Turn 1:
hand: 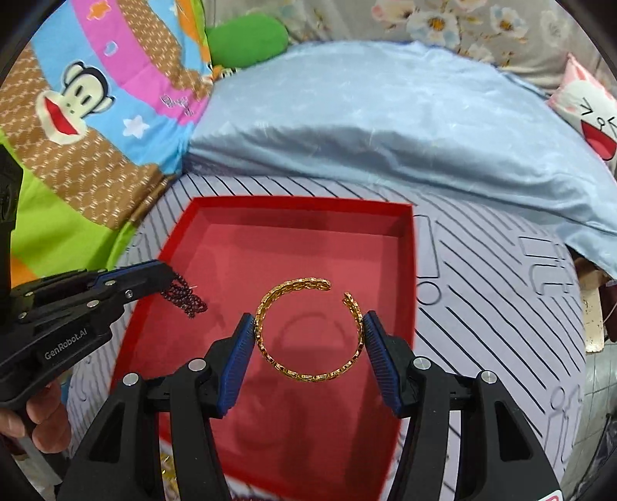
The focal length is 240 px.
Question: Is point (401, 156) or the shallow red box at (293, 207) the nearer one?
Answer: shallow red box at (293, 207)

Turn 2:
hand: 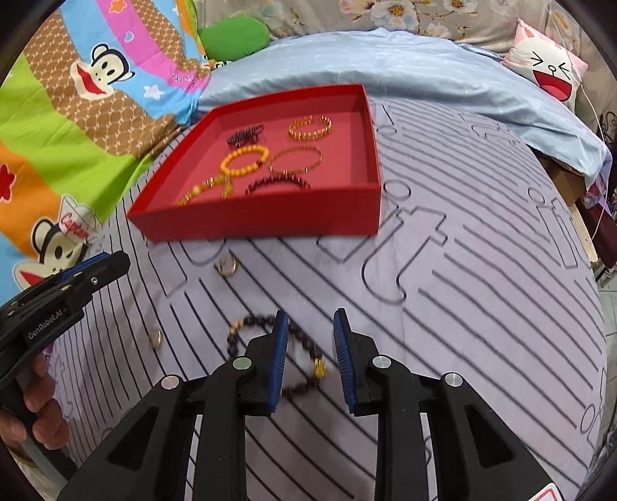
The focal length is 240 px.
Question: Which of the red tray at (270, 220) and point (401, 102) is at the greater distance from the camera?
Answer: point (401, 102)

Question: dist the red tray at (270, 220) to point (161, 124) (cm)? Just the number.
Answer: 44.2

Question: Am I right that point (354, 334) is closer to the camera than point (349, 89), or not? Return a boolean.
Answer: True

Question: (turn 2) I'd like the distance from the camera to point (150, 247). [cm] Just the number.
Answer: 22.5

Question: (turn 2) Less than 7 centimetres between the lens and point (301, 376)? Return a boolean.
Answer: False

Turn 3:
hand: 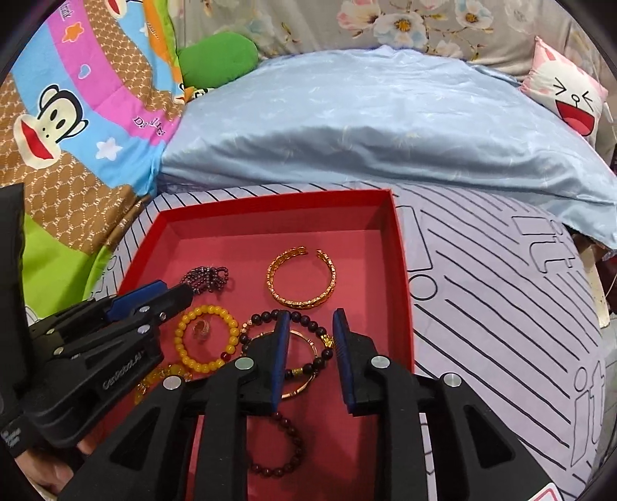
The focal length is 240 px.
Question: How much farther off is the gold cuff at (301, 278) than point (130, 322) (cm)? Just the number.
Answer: 10.6

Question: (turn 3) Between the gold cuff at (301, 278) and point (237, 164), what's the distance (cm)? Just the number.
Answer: 25.7

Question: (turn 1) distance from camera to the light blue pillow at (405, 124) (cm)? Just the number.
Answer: 29.3

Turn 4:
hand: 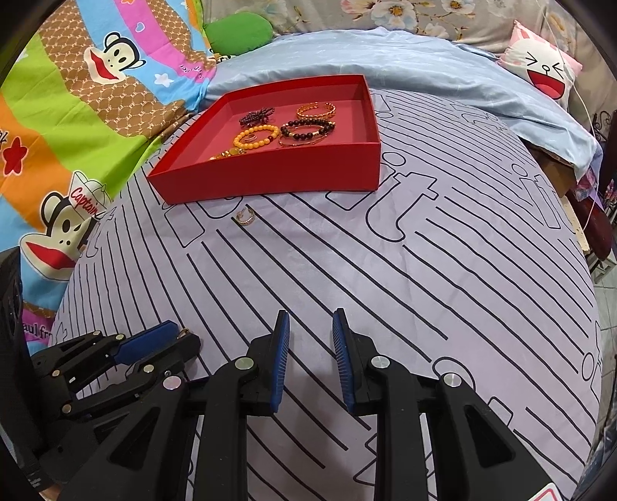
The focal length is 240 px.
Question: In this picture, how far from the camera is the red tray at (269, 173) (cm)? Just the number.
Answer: 19.4

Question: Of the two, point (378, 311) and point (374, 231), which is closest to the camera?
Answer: point (378, 311)

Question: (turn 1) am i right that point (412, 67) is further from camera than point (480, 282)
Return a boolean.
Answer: True

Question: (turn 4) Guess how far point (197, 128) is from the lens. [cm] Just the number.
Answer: 27.6

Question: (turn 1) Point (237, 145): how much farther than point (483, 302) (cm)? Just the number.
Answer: 18.8

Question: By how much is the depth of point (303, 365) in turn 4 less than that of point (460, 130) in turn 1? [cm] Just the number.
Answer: 13.8

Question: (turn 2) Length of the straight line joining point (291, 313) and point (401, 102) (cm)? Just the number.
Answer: 35.9

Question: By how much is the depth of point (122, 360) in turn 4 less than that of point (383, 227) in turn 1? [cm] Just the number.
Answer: 11.0

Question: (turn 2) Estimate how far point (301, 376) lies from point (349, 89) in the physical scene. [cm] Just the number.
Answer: 34.0

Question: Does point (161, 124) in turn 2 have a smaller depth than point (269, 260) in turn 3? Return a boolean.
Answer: False

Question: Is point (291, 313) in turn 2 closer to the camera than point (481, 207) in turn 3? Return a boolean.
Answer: True

